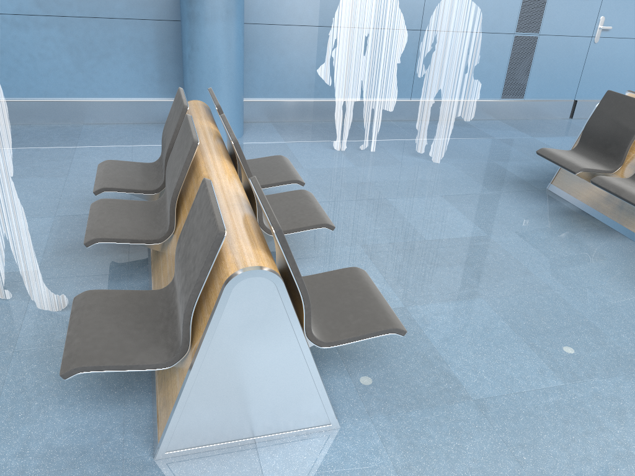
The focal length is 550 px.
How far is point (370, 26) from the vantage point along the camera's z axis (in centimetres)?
497

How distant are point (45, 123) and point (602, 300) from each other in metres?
5.25

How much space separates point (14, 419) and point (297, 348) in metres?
1.18

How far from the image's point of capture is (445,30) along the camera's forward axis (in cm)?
484

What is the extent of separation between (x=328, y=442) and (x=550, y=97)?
636 centimetres

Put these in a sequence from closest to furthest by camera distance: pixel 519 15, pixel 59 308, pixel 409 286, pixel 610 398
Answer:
pixel 610 398, pixel 59 308, pixel 409 286, pixel 519 15

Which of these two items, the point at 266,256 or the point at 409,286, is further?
the point at 409,286

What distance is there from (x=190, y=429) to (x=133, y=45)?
4.57 m

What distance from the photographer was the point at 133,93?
18.7 feet

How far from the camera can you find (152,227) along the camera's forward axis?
289 cm

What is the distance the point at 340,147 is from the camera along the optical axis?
5.47m

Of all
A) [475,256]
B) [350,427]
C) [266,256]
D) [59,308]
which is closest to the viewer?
[266,256]

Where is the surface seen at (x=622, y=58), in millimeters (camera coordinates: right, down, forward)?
(3973, -2340, 7168)

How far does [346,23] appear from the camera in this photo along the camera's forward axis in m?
4.93

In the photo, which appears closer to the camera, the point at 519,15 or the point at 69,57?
the point at 69,57

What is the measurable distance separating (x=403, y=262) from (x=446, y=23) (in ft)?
8.13

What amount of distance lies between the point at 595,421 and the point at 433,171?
308cm

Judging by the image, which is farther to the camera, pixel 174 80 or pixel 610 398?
pixel 174 80

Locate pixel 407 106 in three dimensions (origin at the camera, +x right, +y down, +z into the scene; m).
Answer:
(1.08, -1.58, 6.60)

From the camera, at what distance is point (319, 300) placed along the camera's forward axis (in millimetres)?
2380

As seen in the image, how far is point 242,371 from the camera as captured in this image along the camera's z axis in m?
1.98

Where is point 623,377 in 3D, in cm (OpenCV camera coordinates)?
(148, 67, 266)

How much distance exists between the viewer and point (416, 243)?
3.77 m
